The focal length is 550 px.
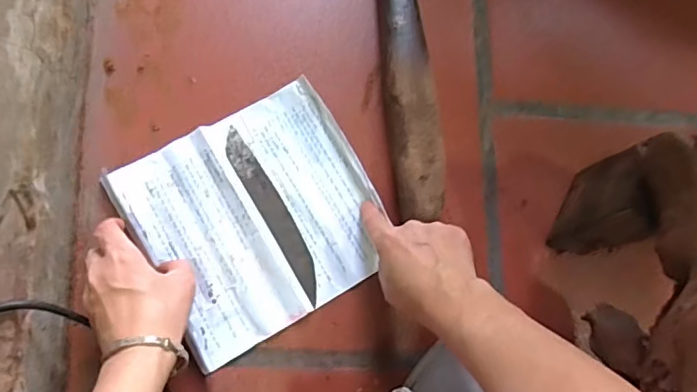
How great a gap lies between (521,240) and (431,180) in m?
0.126

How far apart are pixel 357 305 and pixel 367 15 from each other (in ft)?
1.049

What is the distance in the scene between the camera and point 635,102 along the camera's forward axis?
65.8cm

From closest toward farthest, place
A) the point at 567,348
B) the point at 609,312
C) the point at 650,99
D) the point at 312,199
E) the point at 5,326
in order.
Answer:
1. the point at 567,348
2. the point at 5,326
3. the point at 609,312
4. the point at 312,199
5. the point at 650,99

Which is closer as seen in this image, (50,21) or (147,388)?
(147,388)

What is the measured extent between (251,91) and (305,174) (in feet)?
0.348

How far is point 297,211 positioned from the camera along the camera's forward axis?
537 mm

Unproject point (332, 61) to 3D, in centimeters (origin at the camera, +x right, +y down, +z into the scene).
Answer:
(-1.7, -14.5, 58.9)

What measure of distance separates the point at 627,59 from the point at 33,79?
628 mm

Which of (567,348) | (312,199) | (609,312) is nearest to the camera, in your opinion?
(567,348)

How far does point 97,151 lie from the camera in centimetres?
53.3

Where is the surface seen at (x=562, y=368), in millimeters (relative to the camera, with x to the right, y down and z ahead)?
(122, 98, 312)

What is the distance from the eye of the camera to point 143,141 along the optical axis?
0.542m

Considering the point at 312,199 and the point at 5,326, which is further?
the point at 312,199

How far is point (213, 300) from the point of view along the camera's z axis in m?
0.506

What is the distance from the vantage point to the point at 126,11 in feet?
1.895

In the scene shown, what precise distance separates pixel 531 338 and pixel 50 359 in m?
0.378

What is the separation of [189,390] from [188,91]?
0.290 metres

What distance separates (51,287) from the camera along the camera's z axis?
0.457 m

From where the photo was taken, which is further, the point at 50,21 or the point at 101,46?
the point at 101,46

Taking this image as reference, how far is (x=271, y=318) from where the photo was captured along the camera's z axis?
50.6cm

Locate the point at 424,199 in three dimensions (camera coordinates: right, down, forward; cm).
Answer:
(7.0, 0.3, 50.4)

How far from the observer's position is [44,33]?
18.70 inches
